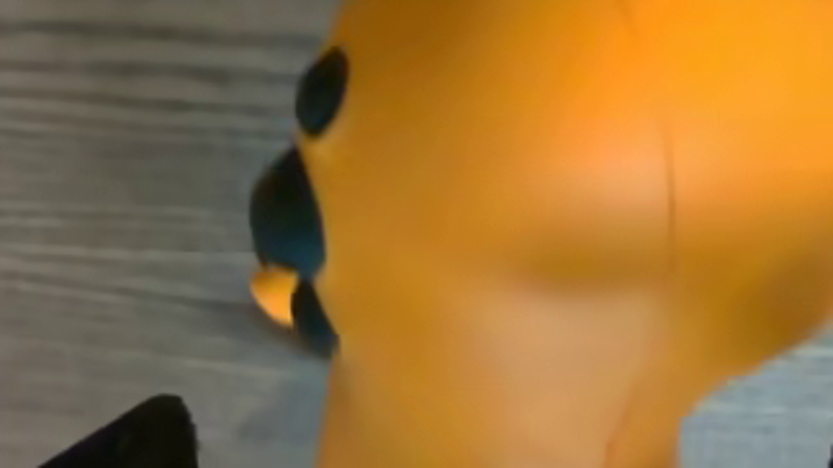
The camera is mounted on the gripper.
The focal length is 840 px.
Question: Would the jaws have to travel up or down in the wrist-cam image to be aimed directly at the orange toy at [574, 207]?
Answer: up

